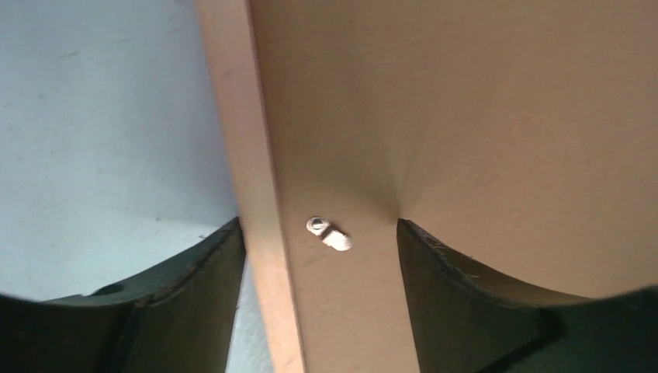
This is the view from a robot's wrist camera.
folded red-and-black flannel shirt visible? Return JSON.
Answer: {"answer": false}
Where in the image can you see a rail? Return JSON.
Answer: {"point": [240, 140]}
